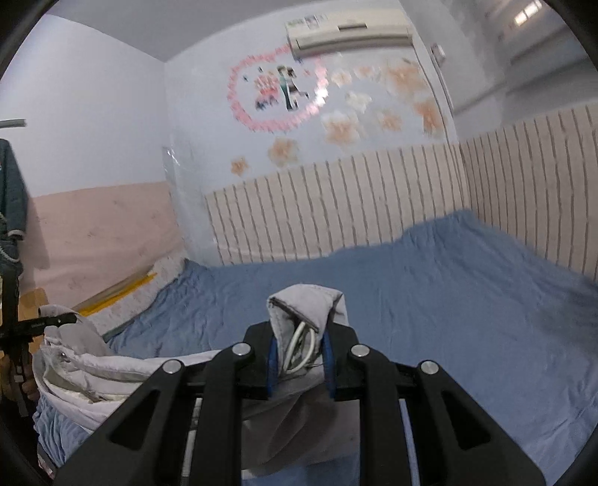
<question>Distance from the surface at (132, 157) to the surface at (357, 228)?</question>
<answer>I'd say 1.73m.</answer>
<question>Compute the norm of the vector from the surface at (298, 191) to the surface at (126, 161).</question>
<answer>Roughly 1.29m in a straight line.</answer>
<question>Where along the depth axis is the surface at (354, 120), counting from the camera?</question>
<answer>1.38m.</answer>
<question>So how far is the surface at (360, 147) from the surface at (354, 120)?</question>
<answer>Approximately 0.20m.</answer>
<question>What's the z-distance of the surface at (132, 157) from the camera?</question>
<answer>The camera is 1.28m from the surface at (132, 157).</answer>
